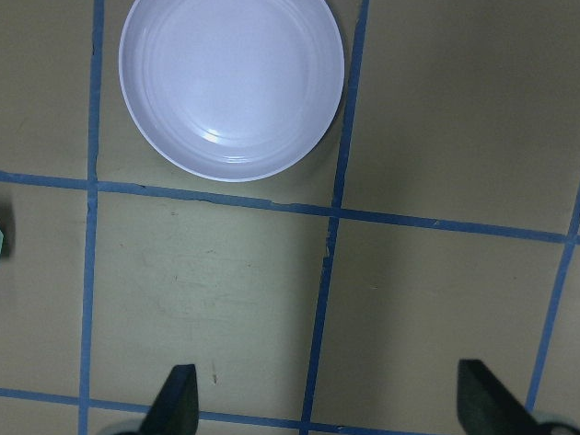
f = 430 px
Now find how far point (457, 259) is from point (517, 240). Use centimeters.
approx 6.4 cm
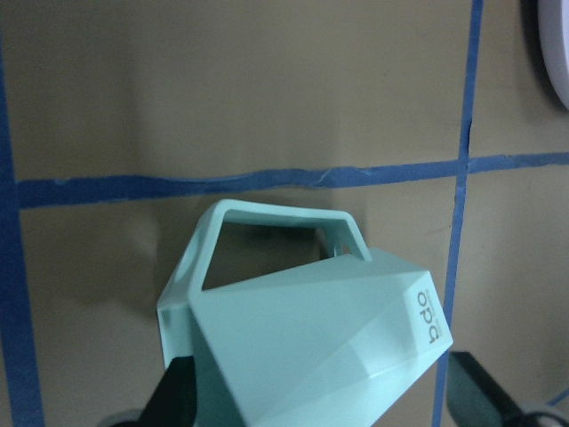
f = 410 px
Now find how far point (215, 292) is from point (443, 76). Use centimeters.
approx 18.2 cm
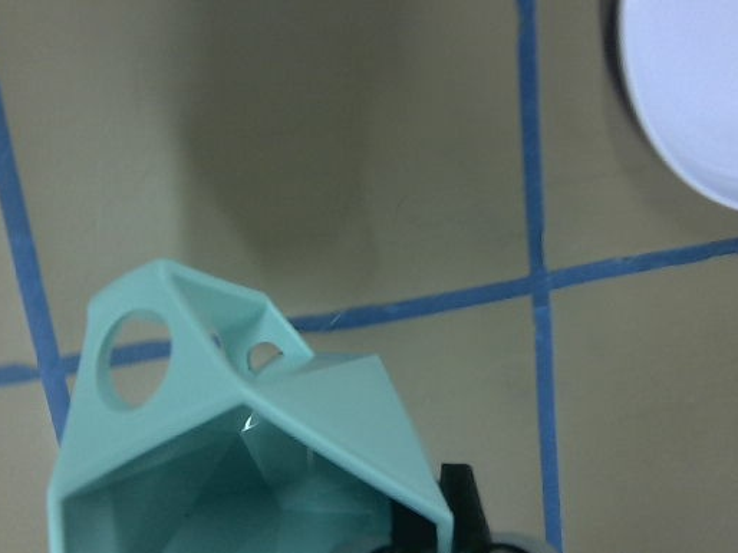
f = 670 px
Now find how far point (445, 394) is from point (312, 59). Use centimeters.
approx 18.2 cm
